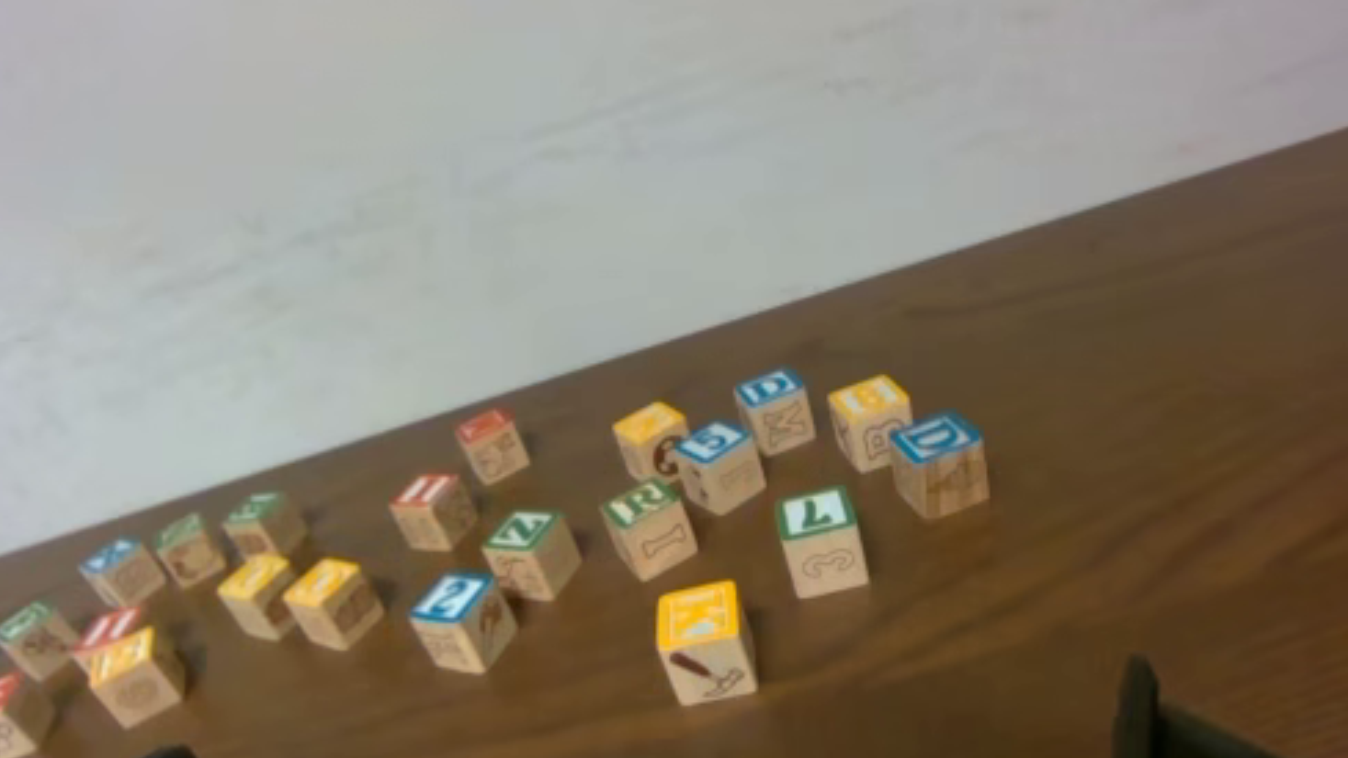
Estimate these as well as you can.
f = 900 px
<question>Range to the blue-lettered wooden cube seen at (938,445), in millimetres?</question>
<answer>371</answer>
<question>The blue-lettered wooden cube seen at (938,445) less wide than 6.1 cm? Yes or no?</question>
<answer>yes</answer>
